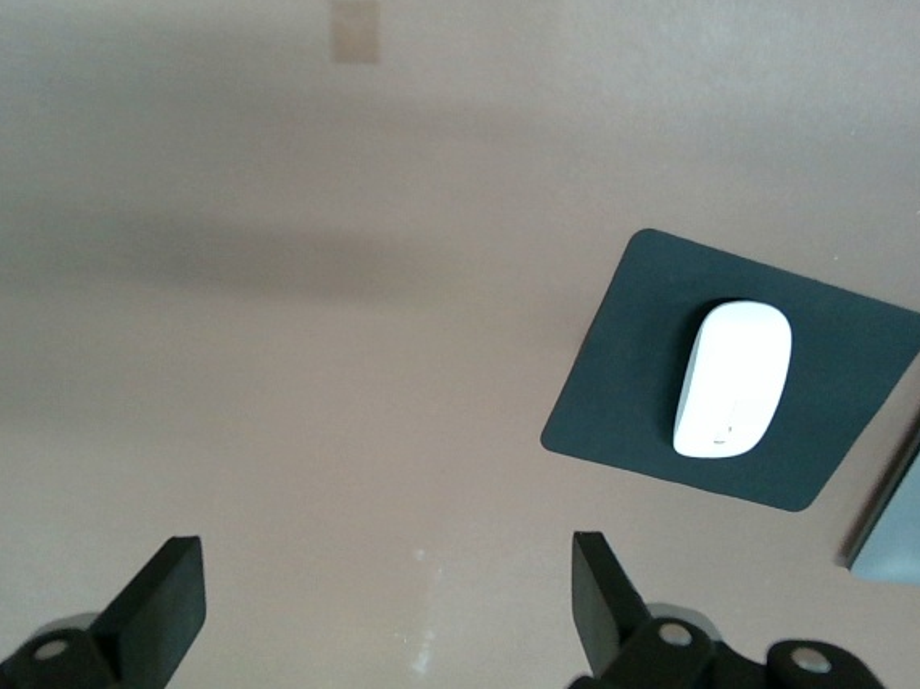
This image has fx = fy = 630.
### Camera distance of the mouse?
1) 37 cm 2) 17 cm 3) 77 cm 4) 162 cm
1)

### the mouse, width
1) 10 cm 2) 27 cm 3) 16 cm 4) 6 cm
4)

